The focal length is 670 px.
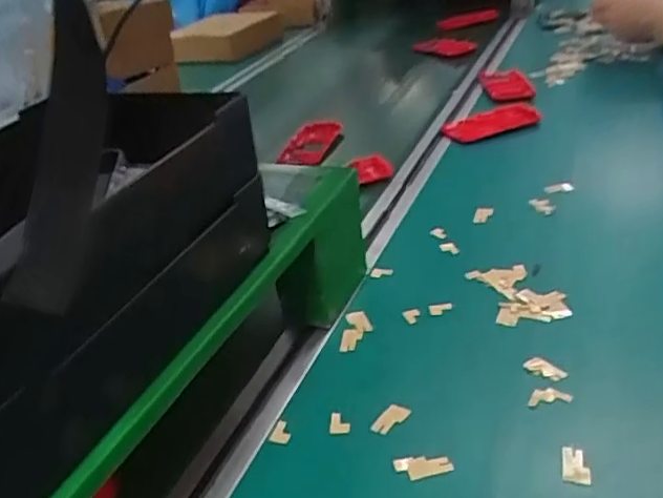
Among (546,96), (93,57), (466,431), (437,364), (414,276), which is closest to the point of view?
(93,57)

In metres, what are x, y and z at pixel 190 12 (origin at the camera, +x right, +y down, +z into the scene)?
(-0.413, -0.692, 1.953)

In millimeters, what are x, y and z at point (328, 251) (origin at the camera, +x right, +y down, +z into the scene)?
(-2, 2, 541)

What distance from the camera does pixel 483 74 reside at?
1008mm

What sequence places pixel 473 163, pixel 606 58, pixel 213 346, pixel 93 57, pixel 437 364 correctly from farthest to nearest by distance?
pixel 606 58
pixel 473 163
pixel 437 364
pixel 213 346
pixel 93 57

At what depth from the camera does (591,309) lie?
2.443ft

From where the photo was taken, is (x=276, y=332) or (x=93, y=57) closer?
(x=93, y=57)

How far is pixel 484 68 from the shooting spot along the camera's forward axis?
1021 mm

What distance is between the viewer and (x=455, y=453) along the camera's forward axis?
0.434 m

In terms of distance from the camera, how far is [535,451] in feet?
1.409

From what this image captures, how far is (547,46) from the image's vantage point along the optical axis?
125.7 centimetres

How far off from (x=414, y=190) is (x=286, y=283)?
26.4 centimetres

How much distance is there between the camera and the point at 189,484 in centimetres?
44.5

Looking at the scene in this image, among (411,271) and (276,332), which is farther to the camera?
(411,271)

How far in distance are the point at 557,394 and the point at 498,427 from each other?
4.9 centimetres

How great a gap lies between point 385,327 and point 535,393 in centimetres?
13.3

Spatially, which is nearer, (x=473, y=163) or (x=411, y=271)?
(x=411, y=271)

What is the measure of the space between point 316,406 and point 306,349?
62 mm

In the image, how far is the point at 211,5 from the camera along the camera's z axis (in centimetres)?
189.1

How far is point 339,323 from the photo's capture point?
559mm

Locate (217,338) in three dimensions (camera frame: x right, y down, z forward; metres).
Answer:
(-0.068, 0.053, 0.396)

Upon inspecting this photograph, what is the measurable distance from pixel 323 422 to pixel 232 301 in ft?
0.393

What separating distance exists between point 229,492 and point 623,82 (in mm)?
875
